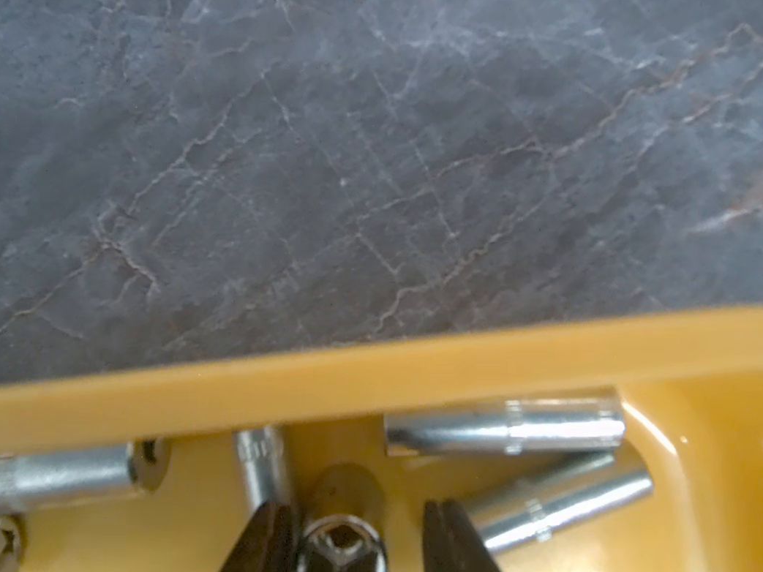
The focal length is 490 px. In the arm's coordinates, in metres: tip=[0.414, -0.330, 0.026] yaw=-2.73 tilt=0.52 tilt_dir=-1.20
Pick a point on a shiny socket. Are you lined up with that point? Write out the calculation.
Shiny socket: at (547, 423)
Going straight down, the gripper lands at: (356, 521)
Offset right in the image ≈ 0.038 m
Offset up in the image ≈ 0.017 m
Image right, in the arm's axes = (cos(yaw), sin(yaw)) = (cos(-2.73), sin(-2.73)) = (-0.916, -0.400)
Image up, in the arm's axes = (-sin(yaw), cos(yaw)) = (0.400, -0.916)
Move = offset right * image right + offset up * image up = 0.038 * (-0.916, -0.400) + 0.017 * (0.400, -0.916) = (-0.028, -0.031) m
Target = tip + move = (0.414, -0.330) + (-0.028, -0.031) = (0.386, -0.361) m
Distance to move = sqrt((-0.028)^2 + (-0.031)^2) = 0.042 m
Lined up (within 0.02 m)? 0.042 >= 0.02, so no
